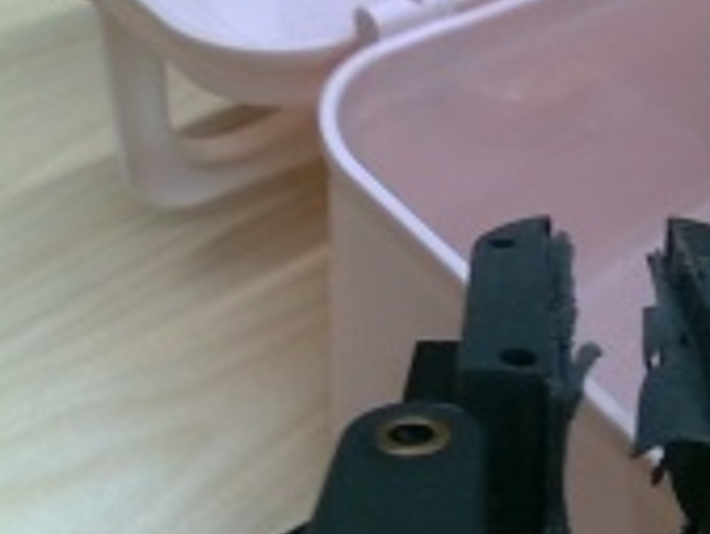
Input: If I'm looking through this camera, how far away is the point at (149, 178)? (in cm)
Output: 28.2
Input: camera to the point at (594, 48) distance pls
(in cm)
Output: 22.0
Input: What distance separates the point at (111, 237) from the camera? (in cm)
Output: 30.9
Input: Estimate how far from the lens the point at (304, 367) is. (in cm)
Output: 27.9
